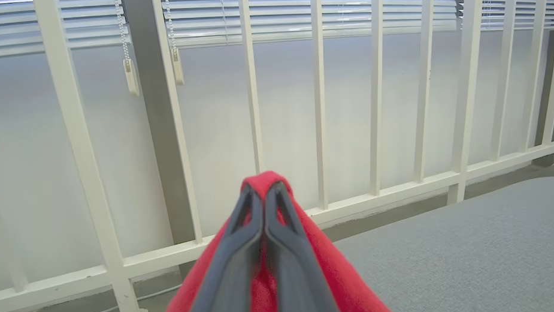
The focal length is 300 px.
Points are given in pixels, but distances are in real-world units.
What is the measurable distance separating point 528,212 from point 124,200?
0.969 m

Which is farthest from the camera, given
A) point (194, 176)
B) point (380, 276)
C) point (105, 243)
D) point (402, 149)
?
point (402, 149)

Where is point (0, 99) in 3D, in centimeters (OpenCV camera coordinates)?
(-69.2, -14.4, 66.7)

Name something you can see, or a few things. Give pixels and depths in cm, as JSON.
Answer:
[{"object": "white railing", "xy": [79, 148], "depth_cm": 56.8}]

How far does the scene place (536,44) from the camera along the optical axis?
1156mm

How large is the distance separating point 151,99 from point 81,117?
22.2 centimetres

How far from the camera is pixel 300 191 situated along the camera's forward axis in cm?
96.5

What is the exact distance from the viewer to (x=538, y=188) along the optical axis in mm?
649

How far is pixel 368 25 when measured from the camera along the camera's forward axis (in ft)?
2.878

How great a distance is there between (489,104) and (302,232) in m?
1.387

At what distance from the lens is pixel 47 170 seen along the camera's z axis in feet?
2.454

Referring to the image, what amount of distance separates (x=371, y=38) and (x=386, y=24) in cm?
9.9

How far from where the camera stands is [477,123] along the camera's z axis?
3.893 ft

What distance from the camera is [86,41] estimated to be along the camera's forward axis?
625 millimetres

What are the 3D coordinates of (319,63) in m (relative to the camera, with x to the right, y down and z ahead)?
(0.109, -0.236, 0.768)

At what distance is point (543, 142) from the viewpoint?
1.393 metres

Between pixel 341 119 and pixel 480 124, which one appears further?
pixel 480 124
